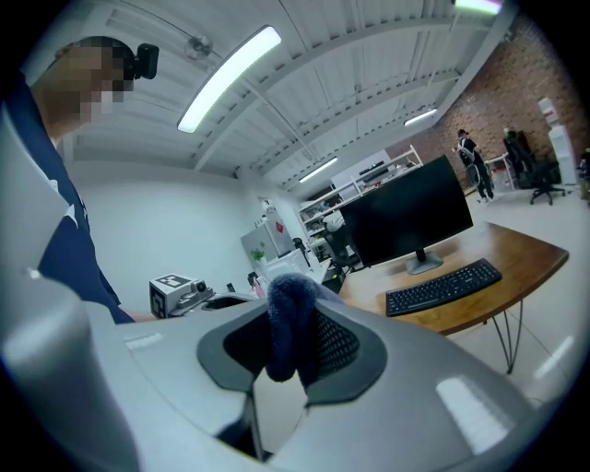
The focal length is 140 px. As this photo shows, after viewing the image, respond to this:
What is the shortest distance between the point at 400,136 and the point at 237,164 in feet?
16.53

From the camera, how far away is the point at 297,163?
356.7 cm

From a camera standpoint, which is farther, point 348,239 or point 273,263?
point 348,239

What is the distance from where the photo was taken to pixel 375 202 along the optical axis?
0.63m

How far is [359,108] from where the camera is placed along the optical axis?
79.73 inches

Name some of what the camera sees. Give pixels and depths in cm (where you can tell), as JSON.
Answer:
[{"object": "keyboard", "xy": [443, 286]}, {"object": "cloth", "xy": [288, 323], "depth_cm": 7.8}]

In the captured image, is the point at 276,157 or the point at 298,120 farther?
the point at 276,157

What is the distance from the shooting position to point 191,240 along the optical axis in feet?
4.77

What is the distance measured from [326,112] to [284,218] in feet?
8.35

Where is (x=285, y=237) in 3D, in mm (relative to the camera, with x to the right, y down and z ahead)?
(-163, 99, 2134)

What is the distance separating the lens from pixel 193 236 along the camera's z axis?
1.49m

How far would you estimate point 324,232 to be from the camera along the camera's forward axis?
7.043ft

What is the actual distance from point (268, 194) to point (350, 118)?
234.3 cm

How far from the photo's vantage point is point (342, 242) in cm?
207.4

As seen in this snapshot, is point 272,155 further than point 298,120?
Yes

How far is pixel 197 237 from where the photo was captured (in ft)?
5.04

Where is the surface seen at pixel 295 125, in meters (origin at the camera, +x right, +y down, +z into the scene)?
(-0.007, -1.919, 2.178)

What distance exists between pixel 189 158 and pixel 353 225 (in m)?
2.48
